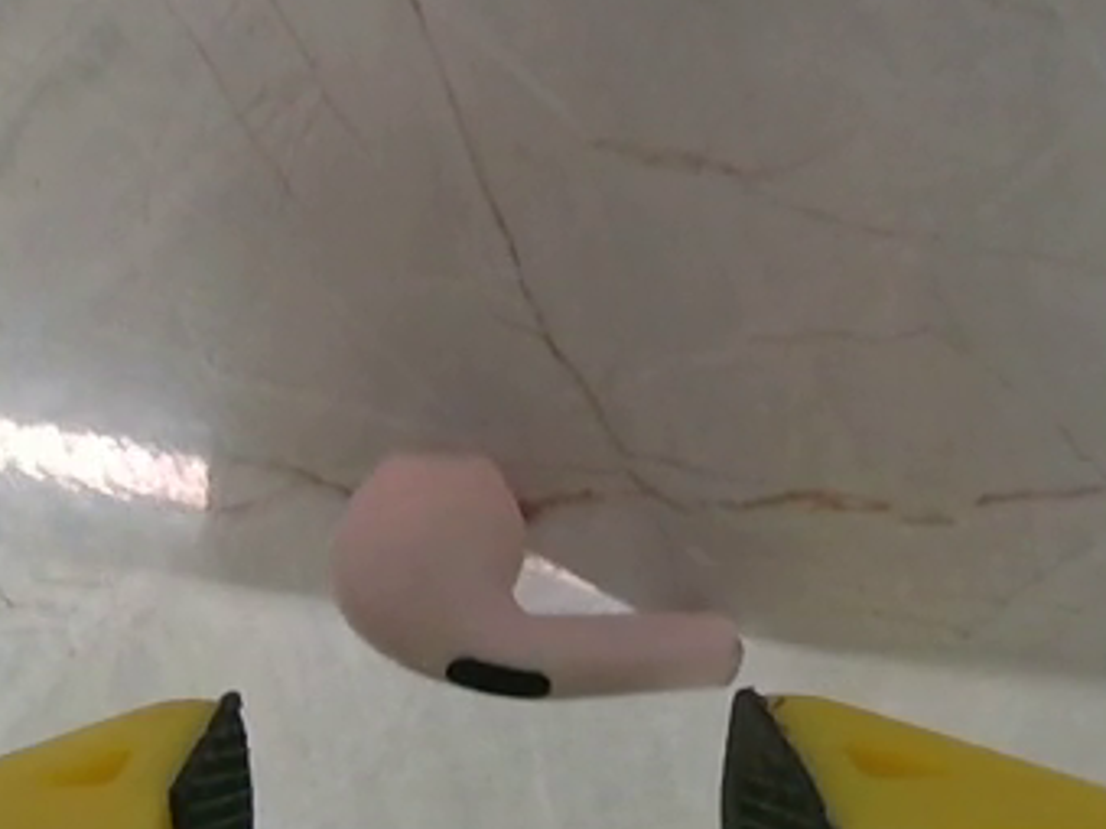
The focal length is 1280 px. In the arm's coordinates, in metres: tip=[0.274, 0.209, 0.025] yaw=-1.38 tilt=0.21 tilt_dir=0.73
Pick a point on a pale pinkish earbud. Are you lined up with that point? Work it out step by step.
Pale pinkish earbud: pixel (431, 538)
Where the gripper would land: (487, 740)
Gap right in the image ≈ -0.004 m
Gap up in the image ≈ 0.014 m
Image right, in the arm's axes = (cos(yaw), sin(yaw)) = (cos(-1.38), sin(-1.38)) = (0.190, -0.982)
Image up, in the arm's axes = (-sin(yaw), cos(yaw)) = (0.982, 0.190)
Move = gap right × image right + gap up × image up = -0.004 × (0.190, -0.982) + 0.014 × (0.982, 0.190) = (0.013, 0.007) m
Goal = tip + move = (0.274, 0.209) + (0.013, 0.007) = (0.287, 0.216) m
Length of the move = √(0.013² + 0.007²) = 0.015 m
Lined up (within 0.02 m)? 0.015 < 0.02, so yes
